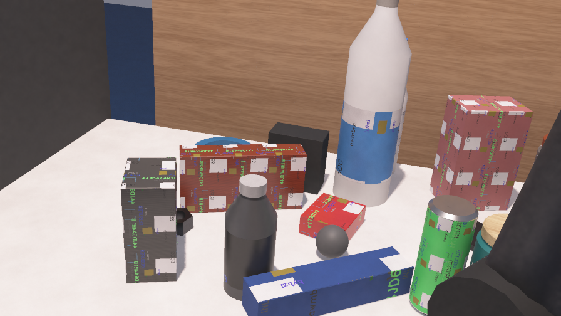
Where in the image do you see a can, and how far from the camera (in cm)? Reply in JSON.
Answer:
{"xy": [442, 246], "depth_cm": 59.8}

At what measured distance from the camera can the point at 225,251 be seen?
2.092 feet

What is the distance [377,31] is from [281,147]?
212mm

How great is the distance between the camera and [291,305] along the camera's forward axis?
23.78 inches

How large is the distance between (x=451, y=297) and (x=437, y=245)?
0.160 m

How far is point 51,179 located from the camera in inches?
34.46

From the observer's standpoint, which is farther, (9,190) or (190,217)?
(9,190)

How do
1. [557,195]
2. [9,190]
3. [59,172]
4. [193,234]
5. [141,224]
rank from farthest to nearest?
[59,172] > [9,190] > [193,234] > [141,224] > [557,195]

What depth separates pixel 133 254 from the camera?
643 millimetres

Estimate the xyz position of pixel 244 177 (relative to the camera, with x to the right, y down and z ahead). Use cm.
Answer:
(-3.9, 2.2, 61.5)

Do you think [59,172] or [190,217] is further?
[59,172]

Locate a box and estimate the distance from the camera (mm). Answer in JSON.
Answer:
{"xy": [226, 167], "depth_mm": 790}

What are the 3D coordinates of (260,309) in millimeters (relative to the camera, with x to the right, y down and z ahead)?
(-21, 158, 588)

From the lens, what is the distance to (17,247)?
70.7cm

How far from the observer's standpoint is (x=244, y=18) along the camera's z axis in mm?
1240

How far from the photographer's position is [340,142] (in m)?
0.853

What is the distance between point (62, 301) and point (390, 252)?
381 millimetres

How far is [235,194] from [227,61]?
0.554 m

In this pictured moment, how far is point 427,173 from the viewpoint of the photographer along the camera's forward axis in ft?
3.234
